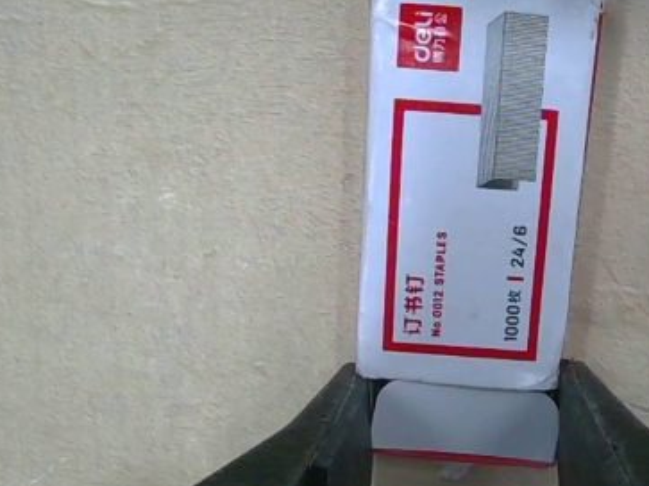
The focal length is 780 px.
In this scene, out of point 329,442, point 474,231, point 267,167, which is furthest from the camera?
point 267,167

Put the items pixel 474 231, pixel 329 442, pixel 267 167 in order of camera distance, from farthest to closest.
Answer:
pixel 267 167 → pixel 474 231 → pixel 329 442

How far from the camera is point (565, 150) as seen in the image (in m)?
0.124

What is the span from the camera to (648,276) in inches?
5.52

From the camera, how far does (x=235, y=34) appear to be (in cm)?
14.8

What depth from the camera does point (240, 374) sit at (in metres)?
0.158

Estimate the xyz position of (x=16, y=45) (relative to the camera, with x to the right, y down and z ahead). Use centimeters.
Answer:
(-5.4, -3.5, 15.6)

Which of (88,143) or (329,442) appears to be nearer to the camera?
(329,442)

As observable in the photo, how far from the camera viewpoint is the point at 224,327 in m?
0.157

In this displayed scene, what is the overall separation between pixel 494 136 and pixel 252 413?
74 mm

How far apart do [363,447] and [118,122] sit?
0.252ft

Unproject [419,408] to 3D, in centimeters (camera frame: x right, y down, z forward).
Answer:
(1.7, 3.0, 13.8)

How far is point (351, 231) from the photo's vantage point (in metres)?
0.150

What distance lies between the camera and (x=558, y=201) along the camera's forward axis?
12.5 centimetres

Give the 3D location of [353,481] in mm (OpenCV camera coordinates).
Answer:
(4, 34, 109)

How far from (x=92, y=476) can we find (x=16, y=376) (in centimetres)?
2.5

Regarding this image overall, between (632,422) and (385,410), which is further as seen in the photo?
(385,410)

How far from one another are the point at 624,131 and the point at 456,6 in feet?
0.132

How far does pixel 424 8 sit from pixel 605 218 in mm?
51

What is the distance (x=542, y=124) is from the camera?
124mm

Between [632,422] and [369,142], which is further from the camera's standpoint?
[369,142]

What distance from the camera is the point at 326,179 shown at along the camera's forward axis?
0.149m

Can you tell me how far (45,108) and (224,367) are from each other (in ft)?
0.191
